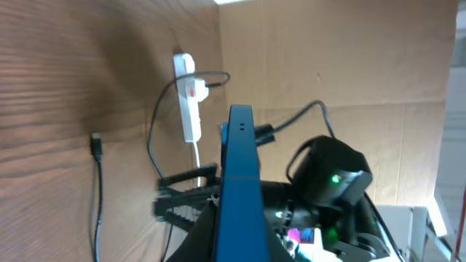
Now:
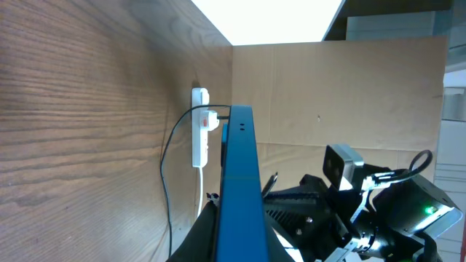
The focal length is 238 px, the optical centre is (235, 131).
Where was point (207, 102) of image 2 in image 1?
[192, 70]
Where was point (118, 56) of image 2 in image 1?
[64, 19]
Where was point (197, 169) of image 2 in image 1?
[191, 143]
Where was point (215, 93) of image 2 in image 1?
[201, 59]
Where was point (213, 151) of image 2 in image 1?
[207, 123]
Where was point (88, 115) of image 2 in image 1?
[33, 96]
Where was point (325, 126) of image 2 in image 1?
[326, 85]
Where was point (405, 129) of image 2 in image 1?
[413, 80]
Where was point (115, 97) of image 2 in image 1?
[70, 72]
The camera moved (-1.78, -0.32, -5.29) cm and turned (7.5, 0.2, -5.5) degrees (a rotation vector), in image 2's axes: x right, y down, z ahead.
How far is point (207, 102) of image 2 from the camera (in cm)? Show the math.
Match in image 1: (192, 70)
Lens distortion: small
Without the rotation = (192, 70) rotated by (-7.5, -0.2, 5.5) degrees = (197, 98)
Parallax in x = 197 - 207 = -10 px
Pixels from centre = 197 - 235 = -38 px
Depth = (focal length * move right - pixels from centre * move ahead) / parallax = (238 * (-1.78) - (-38) * (-5.29)) / (-10) = (-423.64 - 201.02) / (-10) = -624.66 / (-10) = 62.5 cm
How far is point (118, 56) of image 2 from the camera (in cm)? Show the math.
Match in image 1: (64, 19)
Lens distortion: small
Without the rotation = (64, 19) rotated by (-7.5, -0.2, 5.5) degrees = (82, 40)
Parallax in x = 82 - 118 = -36 px
Pixels from centre = 82 - 235 = -153 px
Depth = (focal length * move right - pixels from centre * move ahead) / parallax = (238 * (-1.78) - (-153) * (-5.29)) / (-36) = (-423.64 - 809.37) / (-36) = -1233.01 / (-36) = 34.3 cm
